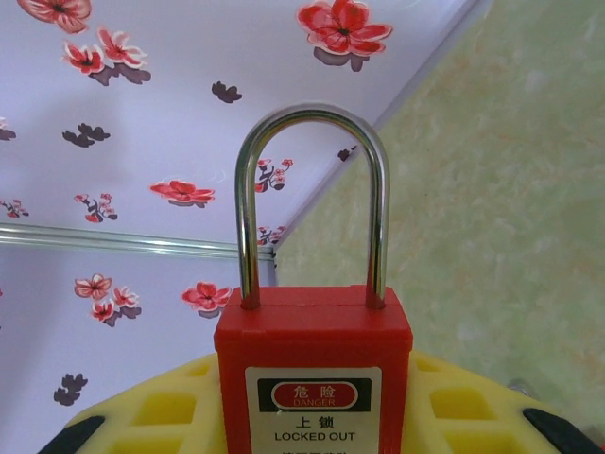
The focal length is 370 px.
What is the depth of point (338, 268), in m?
0.61
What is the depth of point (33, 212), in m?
0.71
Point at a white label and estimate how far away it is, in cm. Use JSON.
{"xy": [303, 410], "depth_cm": 6.4}
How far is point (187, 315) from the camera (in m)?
0.83
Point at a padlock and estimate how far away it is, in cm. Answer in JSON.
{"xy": [314, 358], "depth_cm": 7.2}
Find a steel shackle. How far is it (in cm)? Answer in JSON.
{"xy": [305, 113], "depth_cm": 7.7}
